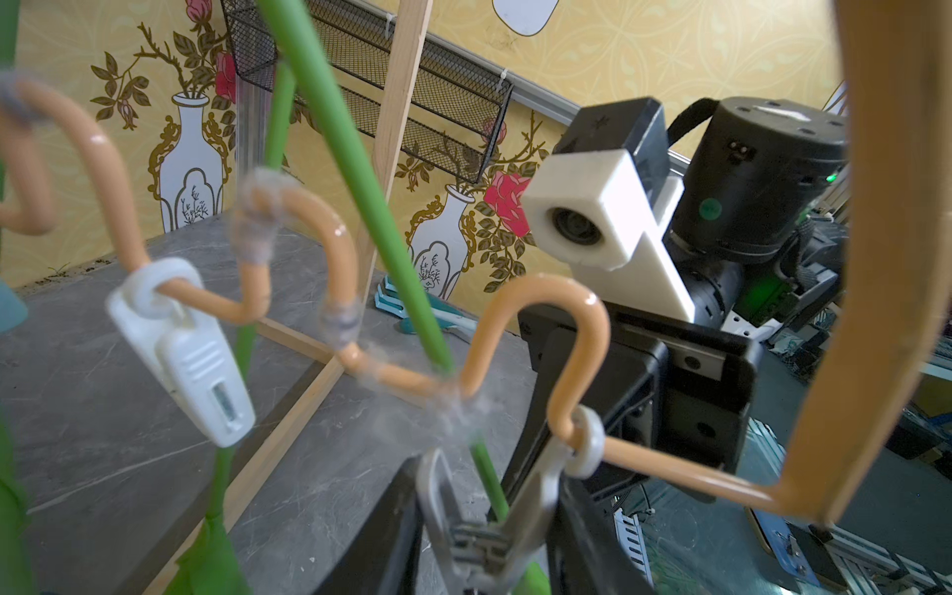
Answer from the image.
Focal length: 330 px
Question: What's the spacing between the jaw tips and the grey peg located at column 514, row 519? Answer in mm.
Answer: 15 millimetres

